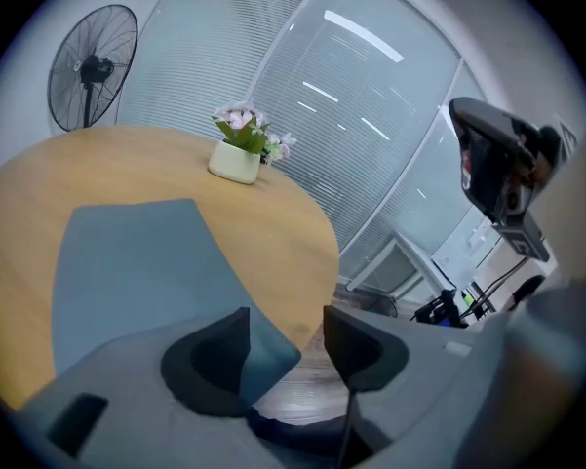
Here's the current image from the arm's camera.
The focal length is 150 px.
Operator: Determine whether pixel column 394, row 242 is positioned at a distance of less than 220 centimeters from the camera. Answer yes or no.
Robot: yes
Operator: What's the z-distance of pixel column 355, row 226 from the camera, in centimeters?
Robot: 109.4 centimeters.
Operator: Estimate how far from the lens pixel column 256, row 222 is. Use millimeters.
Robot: Looks like 233 millimeters.
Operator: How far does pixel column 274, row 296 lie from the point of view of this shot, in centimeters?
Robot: Pixel column 274, row 296 sits about 14.2 centimeters away.
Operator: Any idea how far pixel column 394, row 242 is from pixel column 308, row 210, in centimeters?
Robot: It comes to 105.1 centimeters.
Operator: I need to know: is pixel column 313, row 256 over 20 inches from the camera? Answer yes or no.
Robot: no
